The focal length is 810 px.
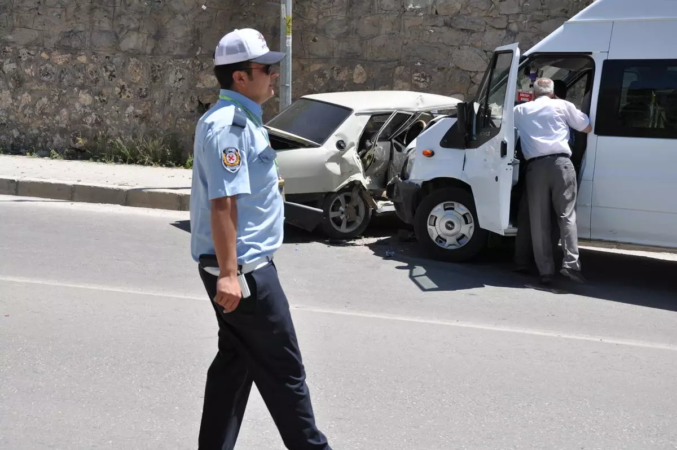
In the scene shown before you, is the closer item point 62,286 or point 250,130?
point 250,130

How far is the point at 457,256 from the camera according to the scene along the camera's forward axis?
7.90m

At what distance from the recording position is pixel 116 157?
13227 millimetres

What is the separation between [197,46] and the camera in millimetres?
13023

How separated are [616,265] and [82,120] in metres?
8.95

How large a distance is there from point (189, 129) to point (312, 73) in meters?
2.19

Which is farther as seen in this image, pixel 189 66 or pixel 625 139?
pixel 189 66

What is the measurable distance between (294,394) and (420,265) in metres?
4.93

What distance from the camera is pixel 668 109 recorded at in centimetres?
705

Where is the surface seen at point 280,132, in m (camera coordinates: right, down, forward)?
(-0.63, -1.00, 8.83)

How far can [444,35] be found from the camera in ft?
40.1

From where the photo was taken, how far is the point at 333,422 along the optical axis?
403 cm

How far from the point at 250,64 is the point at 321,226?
583 cm

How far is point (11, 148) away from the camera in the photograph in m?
13.7

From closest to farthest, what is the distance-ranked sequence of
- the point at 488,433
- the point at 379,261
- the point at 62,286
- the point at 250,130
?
the point at 250,130 → the point at 488,433 → the point at 62,286 → the point at 379,261

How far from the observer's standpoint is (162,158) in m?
13.0

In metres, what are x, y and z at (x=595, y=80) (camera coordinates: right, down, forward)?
(2.30, -1.29, 7.29)

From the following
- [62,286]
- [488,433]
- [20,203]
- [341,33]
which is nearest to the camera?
[488,433]

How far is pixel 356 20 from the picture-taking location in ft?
41.0

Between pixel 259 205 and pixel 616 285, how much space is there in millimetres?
5317

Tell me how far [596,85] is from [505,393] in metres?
3.82

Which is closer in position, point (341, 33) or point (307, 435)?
point (307, 435)

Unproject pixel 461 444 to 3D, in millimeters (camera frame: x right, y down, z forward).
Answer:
(575, 1029, 3818)
